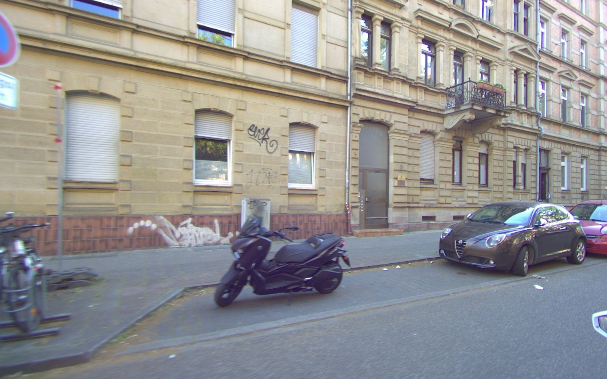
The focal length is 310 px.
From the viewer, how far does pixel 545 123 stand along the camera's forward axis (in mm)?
17330

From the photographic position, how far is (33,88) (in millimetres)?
6893

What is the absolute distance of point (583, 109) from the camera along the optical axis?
1984 cm

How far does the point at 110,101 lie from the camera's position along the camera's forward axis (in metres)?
7.72

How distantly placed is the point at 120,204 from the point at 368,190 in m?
7.86

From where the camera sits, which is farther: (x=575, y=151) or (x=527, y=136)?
(x=575, y=151)

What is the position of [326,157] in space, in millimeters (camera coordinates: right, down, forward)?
(707, -1117, 10550)

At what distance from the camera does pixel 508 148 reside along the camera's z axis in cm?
1536

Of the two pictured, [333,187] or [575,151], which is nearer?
[333,187]

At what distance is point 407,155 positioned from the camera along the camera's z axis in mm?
12308

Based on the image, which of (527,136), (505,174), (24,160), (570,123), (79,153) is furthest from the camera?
(570,123)

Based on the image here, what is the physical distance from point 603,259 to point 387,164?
6.47 meters

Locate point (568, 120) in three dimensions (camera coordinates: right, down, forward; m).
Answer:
(15.68, -4.07, 18.58)

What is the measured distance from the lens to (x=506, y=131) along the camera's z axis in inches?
603

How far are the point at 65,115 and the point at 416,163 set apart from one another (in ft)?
37.2

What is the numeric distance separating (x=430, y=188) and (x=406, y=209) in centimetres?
173

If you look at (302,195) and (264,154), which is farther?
(302,195)

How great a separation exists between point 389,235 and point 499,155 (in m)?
8.95

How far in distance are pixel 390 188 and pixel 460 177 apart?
4.55m

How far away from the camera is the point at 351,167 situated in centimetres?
1077

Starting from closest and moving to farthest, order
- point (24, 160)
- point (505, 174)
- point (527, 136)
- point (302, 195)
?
point (24, 160) → point (302, 195) → point (505, 174) → point (527, 136)

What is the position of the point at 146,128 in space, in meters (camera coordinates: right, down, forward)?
(-4.06, -1.55, 7.91)

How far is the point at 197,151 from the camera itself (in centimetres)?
1329
